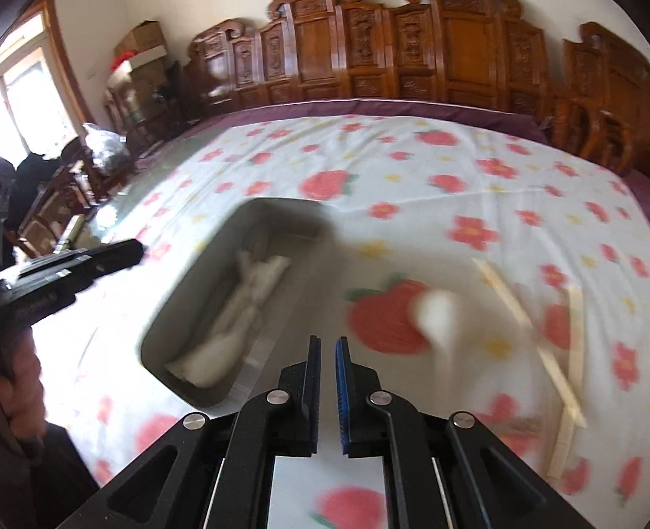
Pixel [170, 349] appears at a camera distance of 21.6 centimetres.
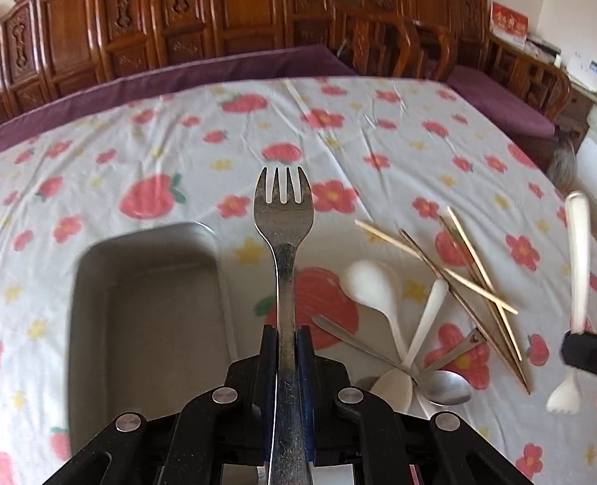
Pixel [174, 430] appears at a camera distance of 6.2 centimetres.
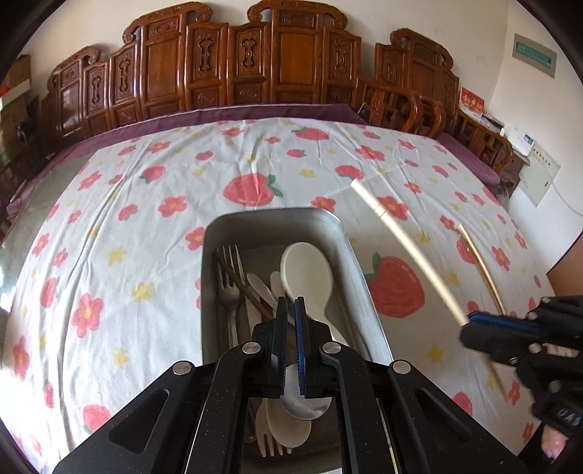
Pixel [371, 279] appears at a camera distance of 22.8 centimetres.
